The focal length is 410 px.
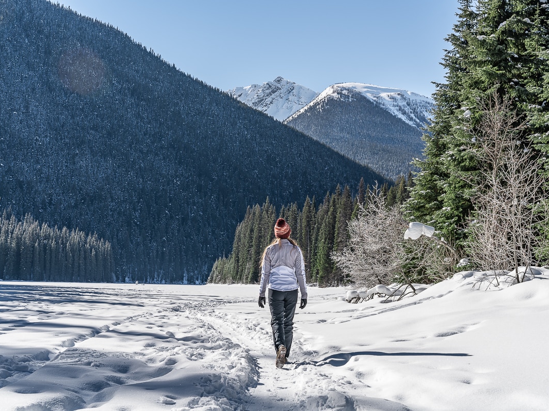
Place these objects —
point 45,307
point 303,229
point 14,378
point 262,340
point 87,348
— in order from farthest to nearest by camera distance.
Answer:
point 303,229
point 45,307
point 262,340
point 87,348
point 14,378

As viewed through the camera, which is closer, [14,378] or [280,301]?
[14,378]

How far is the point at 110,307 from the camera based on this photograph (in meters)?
15.1

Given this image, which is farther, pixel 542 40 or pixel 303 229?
pixel 303 229

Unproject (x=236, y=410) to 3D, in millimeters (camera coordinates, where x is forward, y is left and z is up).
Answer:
(3985, 366, -1974)

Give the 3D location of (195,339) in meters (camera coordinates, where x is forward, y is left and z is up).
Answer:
(7.81, 1.50, -2.53)

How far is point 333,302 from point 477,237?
7647 mm

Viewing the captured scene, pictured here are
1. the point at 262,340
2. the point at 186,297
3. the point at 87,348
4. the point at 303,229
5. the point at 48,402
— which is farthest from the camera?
the point at 303,229

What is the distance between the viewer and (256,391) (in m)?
4.73

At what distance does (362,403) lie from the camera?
4136 mm

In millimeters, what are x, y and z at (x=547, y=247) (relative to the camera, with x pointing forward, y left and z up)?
(12105, -7948, -1224)

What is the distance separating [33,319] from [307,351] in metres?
6.47

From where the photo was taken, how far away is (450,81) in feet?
65.6

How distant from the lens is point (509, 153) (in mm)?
14614

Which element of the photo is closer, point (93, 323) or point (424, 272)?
point (93, 323)

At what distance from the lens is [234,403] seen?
4166 mm

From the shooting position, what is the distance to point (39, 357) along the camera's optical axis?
5416mm

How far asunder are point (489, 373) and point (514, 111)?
45.4 feet

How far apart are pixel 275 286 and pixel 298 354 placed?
1.44 m

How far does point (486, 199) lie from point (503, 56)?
23.2 feet

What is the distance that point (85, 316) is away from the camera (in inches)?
426

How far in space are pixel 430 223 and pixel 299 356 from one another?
513 inches

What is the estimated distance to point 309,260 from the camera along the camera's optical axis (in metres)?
72.7
